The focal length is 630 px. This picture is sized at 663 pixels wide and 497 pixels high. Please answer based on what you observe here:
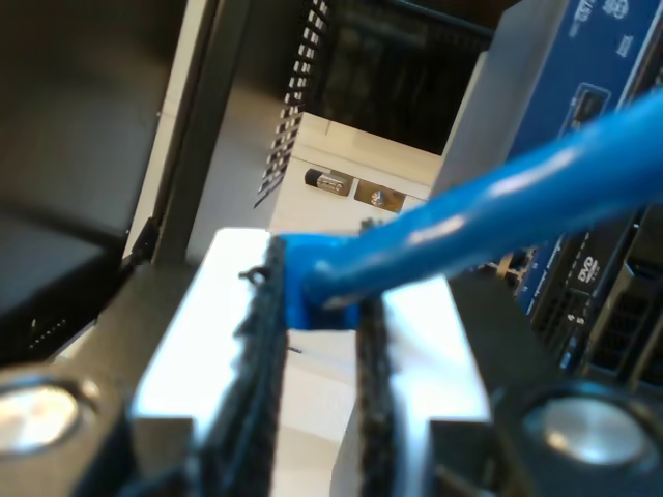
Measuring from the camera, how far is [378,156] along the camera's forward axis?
8.954ft

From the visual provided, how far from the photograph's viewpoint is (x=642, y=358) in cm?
33.7

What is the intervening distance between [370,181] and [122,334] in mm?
2707

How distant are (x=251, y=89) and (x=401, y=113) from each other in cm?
230.2

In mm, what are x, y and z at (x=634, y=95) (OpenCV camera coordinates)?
(147, -75, 317)

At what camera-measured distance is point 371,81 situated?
8.508 ft

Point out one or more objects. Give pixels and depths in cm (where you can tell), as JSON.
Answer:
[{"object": "blue switch", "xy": [580, 115], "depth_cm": 32.4}, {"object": "cable", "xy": [487, 211]}]

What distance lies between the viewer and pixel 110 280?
871 mm

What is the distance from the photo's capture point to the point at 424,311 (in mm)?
86

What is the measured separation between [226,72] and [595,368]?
0.818ft

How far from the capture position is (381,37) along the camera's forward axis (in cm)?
254.3

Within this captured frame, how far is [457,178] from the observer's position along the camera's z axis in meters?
0.448

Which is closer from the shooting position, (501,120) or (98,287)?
(501,120)

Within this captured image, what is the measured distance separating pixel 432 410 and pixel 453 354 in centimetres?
1.1

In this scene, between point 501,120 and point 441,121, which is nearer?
point 501,120

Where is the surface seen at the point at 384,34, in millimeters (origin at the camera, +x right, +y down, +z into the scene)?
(184, -849, 2540)

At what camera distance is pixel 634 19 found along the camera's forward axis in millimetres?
312
